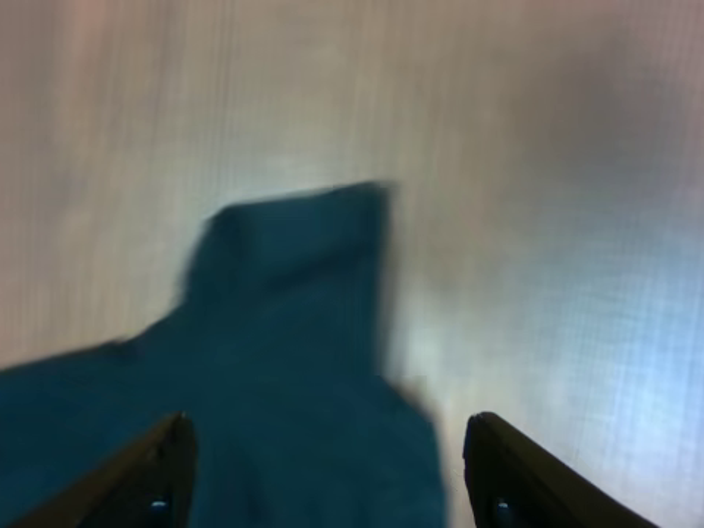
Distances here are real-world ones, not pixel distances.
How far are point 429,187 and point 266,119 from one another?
3.52 inches

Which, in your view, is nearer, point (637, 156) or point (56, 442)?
point (637, 156)

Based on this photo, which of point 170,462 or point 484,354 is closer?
point 170,462

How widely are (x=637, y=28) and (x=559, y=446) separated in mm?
205

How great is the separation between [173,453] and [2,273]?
256 millimetres

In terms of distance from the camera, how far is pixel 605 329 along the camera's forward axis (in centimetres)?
24.0

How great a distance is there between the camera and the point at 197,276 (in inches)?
10.05

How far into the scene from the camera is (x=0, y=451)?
28.2 cm

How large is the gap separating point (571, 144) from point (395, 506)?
0.207m

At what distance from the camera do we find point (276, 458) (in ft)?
0.869

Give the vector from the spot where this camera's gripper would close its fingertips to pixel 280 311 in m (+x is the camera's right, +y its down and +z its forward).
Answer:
(-0.033, -0.009, 0.159)

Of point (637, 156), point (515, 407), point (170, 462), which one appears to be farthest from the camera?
point (515, 407)

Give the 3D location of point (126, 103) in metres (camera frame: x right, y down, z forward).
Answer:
(-0.120, -0.086, 0.246)

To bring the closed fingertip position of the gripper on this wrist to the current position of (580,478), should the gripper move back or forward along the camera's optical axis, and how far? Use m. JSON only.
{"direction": "back", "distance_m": 0.028}

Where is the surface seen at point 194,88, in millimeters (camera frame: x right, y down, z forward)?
(-82, -91, 242)

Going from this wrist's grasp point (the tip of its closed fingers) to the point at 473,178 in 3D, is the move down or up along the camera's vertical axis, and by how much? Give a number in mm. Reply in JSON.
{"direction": "up", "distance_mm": 77}

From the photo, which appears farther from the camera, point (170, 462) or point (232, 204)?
point (232, 204)

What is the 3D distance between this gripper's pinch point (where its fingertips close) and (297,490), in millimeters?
195

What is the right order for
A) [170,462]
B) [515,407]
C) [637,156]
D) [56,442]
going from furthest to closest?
1. [56,442]
2. [515,407]
3. [637,156]
4. [170,462]

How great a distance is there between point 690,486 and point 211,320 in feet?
0.852

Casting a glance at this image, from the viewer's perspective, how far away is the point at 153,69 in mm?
243

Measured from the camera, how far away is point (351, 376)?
25.3 centimetres

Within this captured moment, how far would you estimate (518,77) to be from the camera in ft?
0.748

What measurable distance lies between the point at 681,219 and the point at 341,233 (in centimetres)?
16.2

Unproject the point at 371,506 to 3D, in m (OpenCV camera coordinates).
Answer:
(0.011, 0.134, 0.263)

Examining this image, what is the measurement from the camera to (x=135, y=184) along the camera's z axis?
25.2 centimetres

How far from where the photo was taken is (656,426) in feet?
0.800
